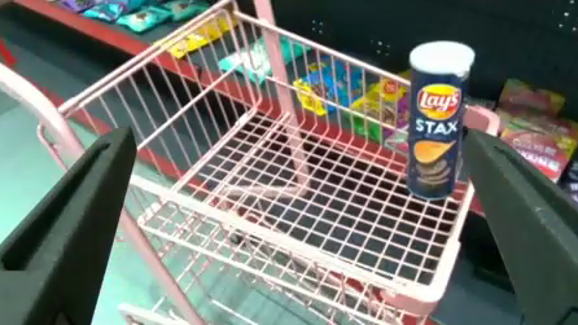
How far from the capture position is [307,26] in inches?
42.82

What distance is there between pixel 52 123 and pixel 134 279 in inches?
32.02

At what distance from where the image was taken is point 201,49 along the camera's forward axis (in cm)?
105.0

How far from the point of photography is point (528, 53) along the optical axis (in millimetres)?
842

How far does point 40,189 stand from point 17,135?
343 millimetres

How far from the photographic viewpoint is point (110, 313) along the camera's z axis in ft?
3.539

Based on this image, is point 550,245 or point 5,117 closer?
point 550,245

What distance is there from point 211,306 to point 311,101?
0.597m

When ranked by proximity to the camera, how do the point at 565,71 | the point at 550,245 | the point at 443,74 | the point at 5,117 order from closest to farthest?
1. the point at 550,245
2. the point at 443,74
3. the point at 565,71
4. the point at 5,117

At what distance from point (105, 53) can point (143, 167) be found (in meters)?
0.752

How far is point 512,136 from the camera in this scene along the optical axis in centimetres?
77.4

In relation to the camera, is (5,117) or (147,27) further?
(5,117)

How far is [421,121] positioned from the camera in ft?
1.686

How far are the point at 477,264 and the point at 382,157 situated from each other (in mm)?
439

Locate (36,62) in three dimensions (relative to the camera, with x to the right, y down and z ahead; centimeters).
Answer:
(-113.8, -45.1, 187.1)

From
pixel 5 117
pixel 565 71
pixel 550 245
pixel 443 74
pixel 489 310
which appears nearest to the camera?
pixel 550 245

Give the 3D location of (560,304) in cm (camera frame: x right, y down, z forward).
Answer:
(5.3, 2.8, 8.5)

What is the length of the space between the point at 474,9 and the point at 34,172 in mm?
1447

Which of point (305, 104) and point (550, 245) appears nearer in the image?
point (550, 245)

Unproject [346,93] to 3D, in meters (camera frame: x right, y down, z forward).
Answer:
(0.123, -0.144, 0.898)

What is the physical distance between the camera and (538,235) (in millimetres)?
91

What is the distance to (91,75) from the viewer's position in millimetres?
1767

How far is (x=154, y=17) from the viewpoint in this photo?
1.136m
